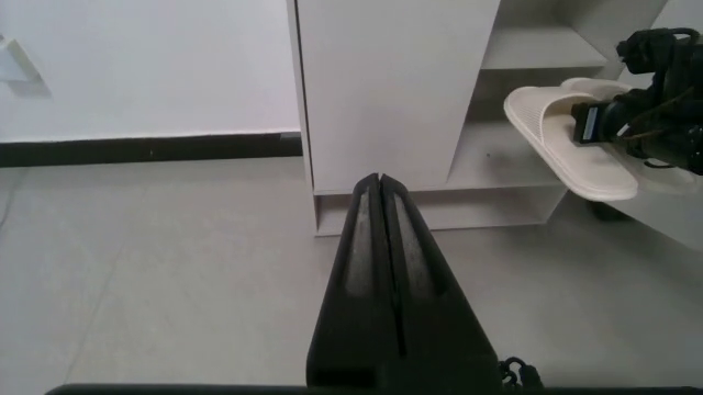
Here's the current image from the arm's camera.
For the white slippers at <560, 138> versus the point at <656, 114>, the deeper object is the white slippers at <560, 138>.
Of the point at <445, 36> and the point at <242, 351>, the one sitting further away is the point at <242, 351>.
Judging by eye, the point at <266, 319> is 57.0 centimeters from the camera.
The range from the camera to the point at <614, 41> is 46.6 centimeters.
The camera is separated from the point at <449, 114> by 48.1 centimeters.
